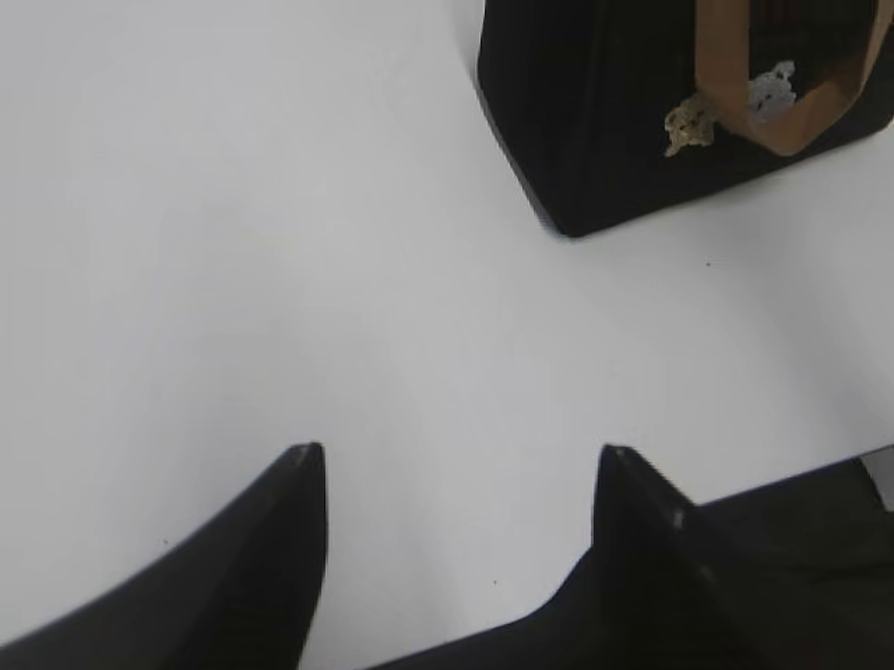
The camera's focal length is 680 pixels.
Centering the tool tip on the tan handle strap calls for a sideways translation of 4.4 in right.
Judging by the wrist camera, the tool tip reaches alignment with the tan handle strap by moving up.
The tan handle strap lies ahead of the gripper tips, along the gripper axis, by 8.5 in.
